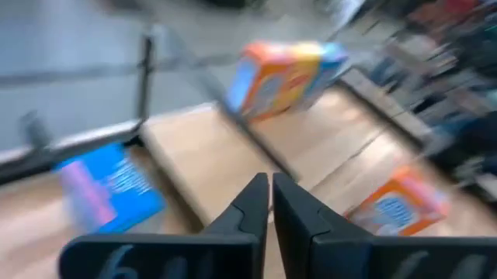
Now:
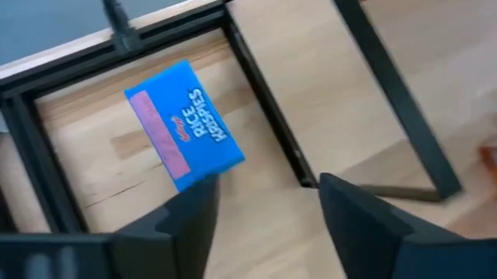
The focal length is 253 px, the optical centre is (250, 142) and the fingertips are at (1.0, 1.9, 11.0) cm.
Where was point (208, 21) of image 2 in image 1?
[122, 141]
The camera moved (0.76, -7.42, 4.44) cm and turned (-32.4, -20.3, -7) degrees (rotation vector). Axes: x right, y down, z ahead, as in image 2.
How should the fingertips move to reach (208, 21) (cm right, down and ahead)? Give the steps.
Same point in image 1: (122, 141)
Lens distortion: small
Corrected for the turn = (122, 141) rotated by (32.4, 20.3, 7) degrees = (220, -24)
Parallax in y = -24 - 21 = -45 px
Pixels from centre = -24 - 142 = -166 px
Depth = (focal length · move down - pixels from centre · move ahead) / parallax = (253 · (-7.42) - (-166) · 4.44) / (-45) = (-1877.26 - (-737.04)) / (-45) = -1140.22 / (-45) = 25.3 cm
Right of the camera = (x - centre x) · depth / focal length = (208 - 250) · 25.3 / 253 = -4.2 cm
Down from the camera = (y - centre y) · depth / focal length = (21 - 142) · 25.3 / 253 = -12.1 cm
From the fingertips = (right, down, depth) - fingertips = (-4.2, -12.1, 25.3) - (1.0, 1.9, 11.0) = (-5.2, -14.0, 14.3) cm
Between the fingers? no
